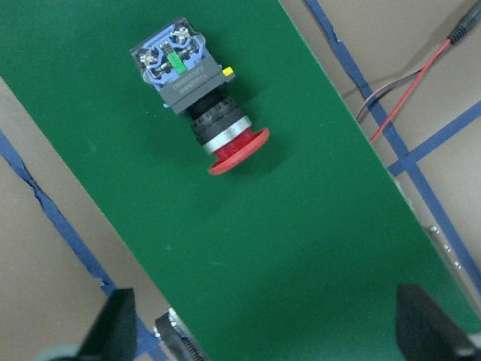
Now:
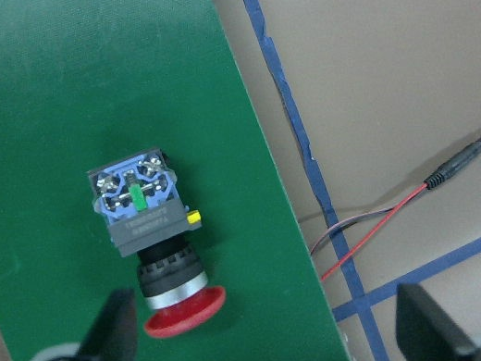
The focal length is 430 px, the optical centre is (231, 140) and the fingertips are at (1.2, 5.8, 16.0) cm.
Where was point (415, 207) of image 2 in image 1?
[443, 64]
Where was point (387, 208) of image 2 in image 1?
[416, 71]
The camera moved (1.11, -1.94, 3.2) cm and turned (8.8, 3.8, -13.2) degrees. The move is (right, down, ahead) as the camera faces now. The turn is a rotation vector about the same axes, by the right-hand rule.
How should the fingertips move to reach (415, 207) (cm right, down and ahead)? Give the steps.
Same point in image 1: (443, 64)
Lens distortion: small
Without the rotation = (443, 64) rotated by (-8.8, -3.8, 13.2) degrees = (411, 177)
Parallax in y = 177 - 207 = -30 px
Pixels from centre = 177 - 140 = 37 px
Depth = (focal length * move down - pixels from centre * move ahead) / parallax = (430 * (-1.94) - 37 * 3.2) / (-30) = (-834.2 - 118.4) / (-30) = -952.6 / (-30) = 31.8 cm
Right of the camera = (x - centre x) * depth / focal length = (415 - 231) * 31.8 / 430 = 13.6 cm
Down from the camera = (y - centre y) * depth / focal length = (207 - 140) * 31.8 / 430 = 5.0 cm
Offset = (right, down, depth) - fingertips = (13.6, 5.0, 31.8) - (1.2, 5.8, 16.0) = (12.4, -0.8, 15.8) cm
Between the fingers? no
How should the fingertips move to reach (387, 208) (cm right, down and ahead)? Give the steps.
Same point in image 1: (416, 71)
Lens distortion: small
Without the rotation = (416, 71) rotated by (-8.8, -3.8, 13.2) degrees = (385, 177)
Parallax in y = 177 - 208 = -31 px
Pixels from centre = 177 - 140 = 37 px
Depth = (focal length * move down - pixels from centre * move ahead) / parallax = (430 * (-1.94) - 37 * 3.2) / (-31) = (-834.2 - 118.4) / (-31) = -952.6 / (-31) = 30.7 cm
Right of the camera = (x - centre x) * depth / focal length = (387 - 231) * 30.7 / 430 = 11.1 cm
Down from the camera = (y - centre y) * depth / focal length = (208 - 140) * 30.7 / 430 = 4.9 cm
Offset = (right, down, depth) - fingertips = (11.1, 4.9, 30.7) - (1.2, 5.8, 16.0) = (9.9, -0.9, 14.7) cm
Between the fingers? no
